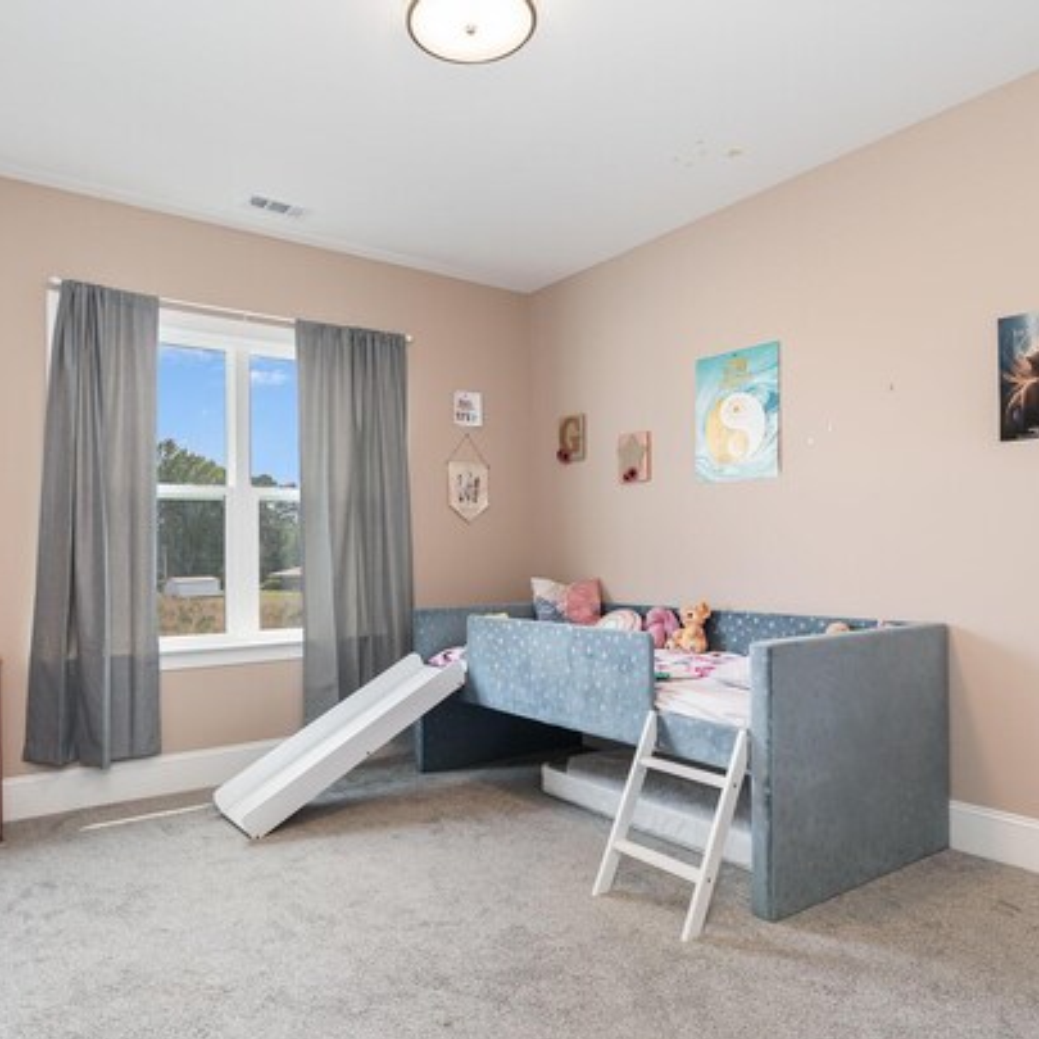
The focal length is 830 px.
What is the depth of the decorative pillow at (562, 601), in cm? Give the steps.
Endpoints: (532, 600), (603, 602)
Actual size: about 35.5 cm
Apparent size = sqrt((603 - 532)^2 + (602 - 600)^2) = 71 px
Distance from the camera = focal length * actual size / apparent size = 830 * 35.5 / 71 = 415.0 cm
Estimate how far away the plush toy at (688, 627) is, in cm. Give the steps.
Endpoints: (696, 602), (696, 653)
Actual size: about 22.1 cm
Apparent size = 653 - 602 = 51 px
Distance from the camera = focal length * actual size / apparent size = 830 * 22.1 / 51 = 359.7 cm
